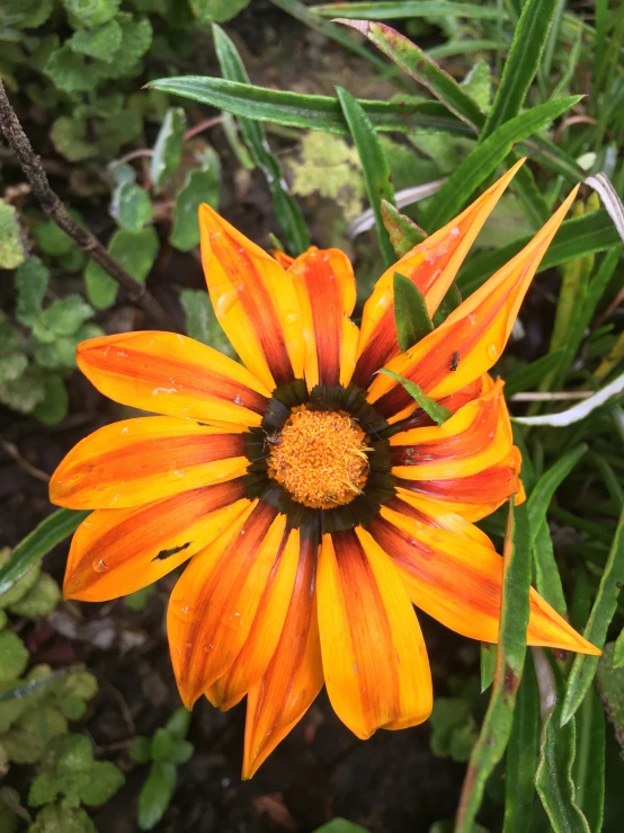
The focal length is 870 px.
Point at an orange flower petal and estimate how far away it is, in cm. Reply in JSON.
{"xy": [287, 671], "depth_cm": 12.1}
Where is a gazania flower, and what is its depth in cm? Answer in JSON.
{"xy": [308, 479], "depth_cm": 12.7}
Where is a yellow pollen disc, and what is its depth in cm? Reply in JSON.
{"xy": [320, 458], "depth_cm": 12.6}
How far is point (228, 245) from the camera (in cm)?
11.5
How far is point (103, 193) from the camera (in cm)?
17.3
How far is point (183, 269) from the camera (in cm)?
17.9
